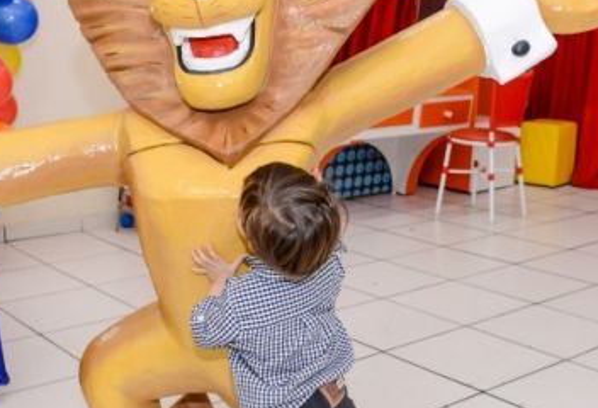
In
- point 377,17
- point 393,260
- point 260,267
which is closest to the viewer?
point 260,267

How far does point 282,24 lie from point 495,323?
179cm

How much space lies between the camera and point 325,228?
1.51 m

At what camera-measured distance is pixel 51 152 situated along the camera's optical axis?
1.76 metres

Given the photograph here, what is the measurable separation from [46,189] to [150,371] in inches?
16.7

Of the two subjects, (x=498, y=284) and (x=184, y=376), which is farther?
(x=498, y=284)

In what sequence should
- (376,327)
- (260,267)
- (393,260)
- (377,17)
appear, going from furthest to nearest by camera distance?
(377,17) > (393,260) > (376,327) > (260,267)

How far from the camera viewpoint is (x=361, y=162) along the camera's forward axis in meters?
5.25

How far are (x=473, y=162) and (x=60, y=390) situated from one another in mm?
3022

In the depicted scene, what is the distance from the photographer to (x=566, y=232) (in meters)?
4.54

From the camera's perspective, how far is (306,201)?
1.50 metres

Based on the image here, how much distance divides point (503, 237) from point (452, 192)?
1073 millimetres

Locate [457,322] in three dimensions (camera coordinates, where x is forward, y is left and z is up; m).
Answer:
(3.22, -0.55, -0.41)

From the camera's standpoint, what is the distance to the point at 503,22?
5.85 feet

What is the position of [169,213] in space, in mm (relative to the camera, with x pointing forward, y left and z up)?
(1707, 245, -17)

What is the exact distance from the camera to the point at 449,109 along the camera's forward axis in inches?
199

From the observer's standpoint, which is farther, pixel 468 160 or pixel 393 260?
pixel 468 160

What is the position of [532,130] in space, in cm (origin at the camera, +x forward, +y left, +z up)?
(564, -141, 45)

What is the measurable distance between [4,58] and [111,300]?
3.56 feet

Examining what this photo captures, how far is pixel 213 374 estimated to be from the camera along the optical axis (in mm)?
1812

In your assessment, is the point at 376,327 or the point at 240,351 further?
the point at 376,327

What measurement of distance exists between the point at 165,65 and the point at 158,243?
346 millimetres

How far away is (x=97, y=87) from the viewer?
431 cm
